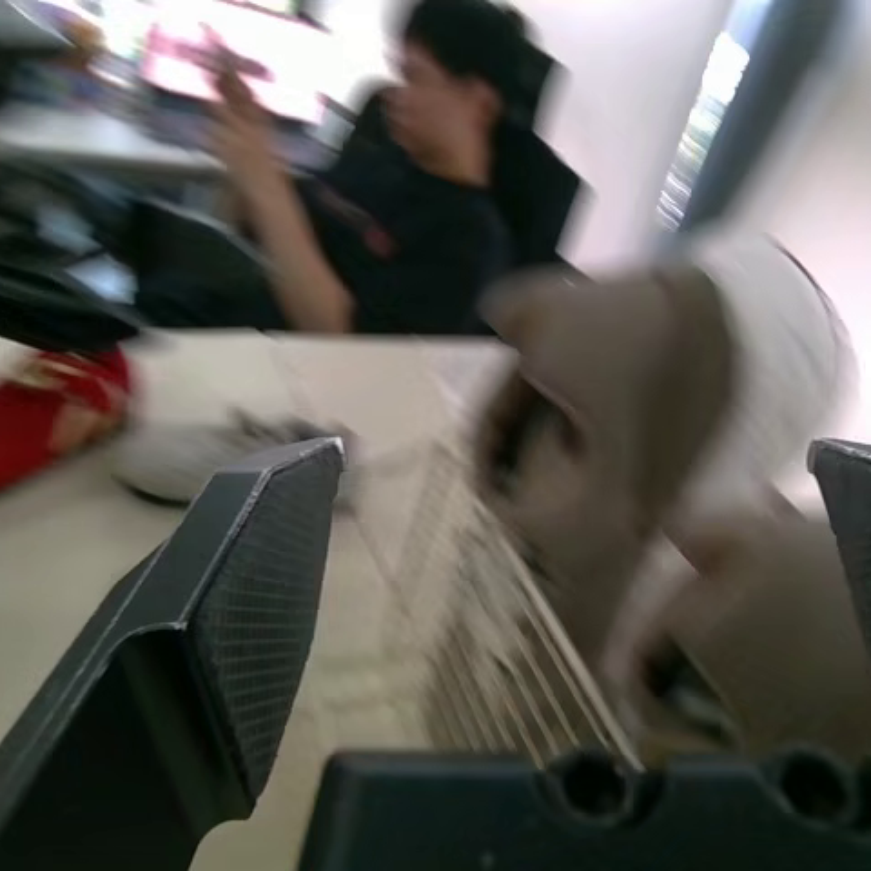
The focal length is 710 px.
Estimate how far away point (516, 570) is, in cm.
29.1
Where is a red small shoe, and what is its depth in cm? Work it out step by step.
Position in the image: (64, 400)
Opposite edges: (5, 381), (48, 465)
Size in the image = sqrt((48 - 5)^2 + (465 - 381)^2) = 94 px
Real size: about 6.2 cm
Distance = focal length * real size / size in the image = 710 * 6.2 / 94 = 46.8 cm
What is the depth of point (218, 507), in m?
0.075
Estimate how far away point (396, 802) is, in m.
0.048
